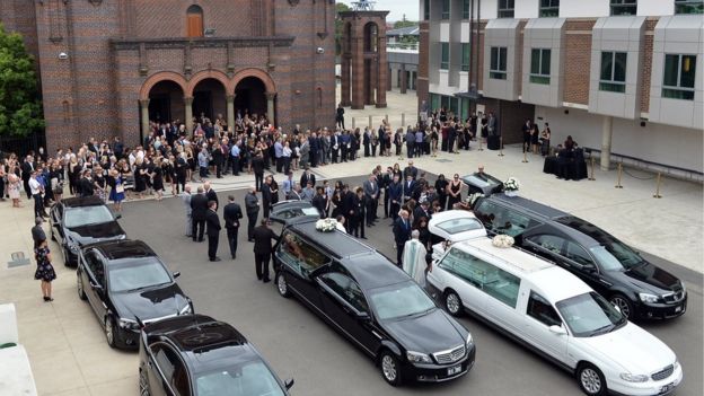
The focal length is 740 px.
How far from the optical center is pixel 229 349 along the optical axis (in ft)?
34.6

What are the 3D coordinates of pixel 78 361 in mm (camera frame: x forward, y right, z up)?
(13266, -4889, -2923)

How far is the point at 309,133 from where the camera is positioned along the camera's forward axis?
31.2m

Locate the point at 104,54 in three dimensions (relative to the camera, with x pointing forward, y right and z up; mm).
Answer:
(32156, -10727, 6207)

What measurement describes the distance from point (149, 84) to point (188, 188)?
13.2 m

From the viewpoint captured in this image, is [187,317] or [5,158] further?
[5,158]

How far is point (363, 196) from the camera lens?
21.0 meters

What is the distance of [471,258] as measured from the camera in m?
15.2

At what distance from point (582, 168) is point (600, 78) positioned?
3585 millimetres

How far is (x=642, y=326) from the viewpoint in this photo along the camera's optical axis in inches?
599

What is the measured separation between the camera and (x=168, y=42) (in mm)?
31938

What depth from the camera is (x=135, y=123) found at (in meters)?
32.3

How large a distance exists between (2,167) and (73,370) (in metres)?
15.6

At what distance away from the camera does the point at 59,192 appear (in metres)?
22.0

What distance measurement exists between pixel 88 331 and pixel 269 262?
448 centimetres

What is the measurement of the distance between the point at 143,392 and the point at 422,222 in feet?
29.2

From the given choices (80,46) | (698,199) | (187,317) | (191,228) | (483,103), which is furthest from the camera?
(483,103)

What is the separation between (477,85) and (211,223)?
2206 cm

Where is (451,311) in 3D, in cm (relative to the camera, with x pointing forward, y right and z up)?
(1547, 208, -237)

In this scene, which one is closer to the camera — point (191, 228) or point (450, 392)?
point (450, 392)

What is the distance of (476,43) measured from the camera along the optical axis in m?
37.3

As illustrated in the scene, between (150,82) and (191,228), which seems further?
(150,82)

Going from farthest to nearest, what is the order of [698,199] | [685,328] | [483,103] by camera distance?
[483,103]
[698,199]
[685,328]
